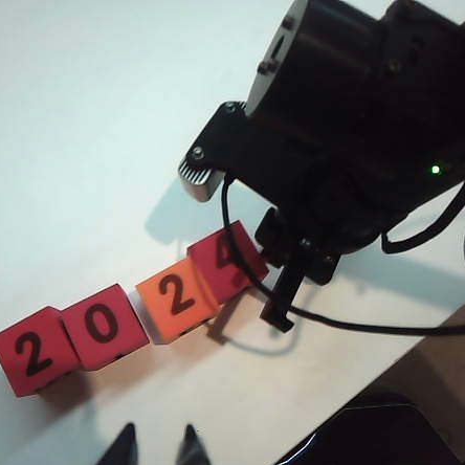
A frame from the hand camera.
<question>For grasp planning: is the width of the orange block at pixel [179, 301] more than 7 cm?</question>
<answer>No</answer>
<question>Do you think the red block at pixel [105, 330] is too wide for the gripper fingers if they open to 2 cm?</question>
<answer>Yes</answer>
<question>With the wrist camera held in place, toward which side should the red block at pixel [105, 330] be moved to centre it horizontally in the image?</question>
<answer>Right</answer>
